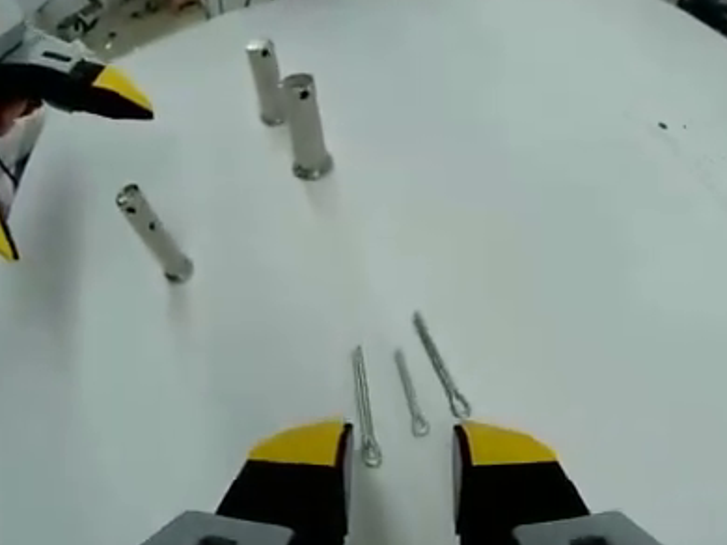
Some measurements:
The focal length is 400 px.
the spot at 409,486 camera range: 140 millimetres.
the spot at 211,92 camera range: 320 millimetres.
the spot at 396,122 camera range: 266 millimetres.
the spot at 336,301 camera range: 190 millimetres.
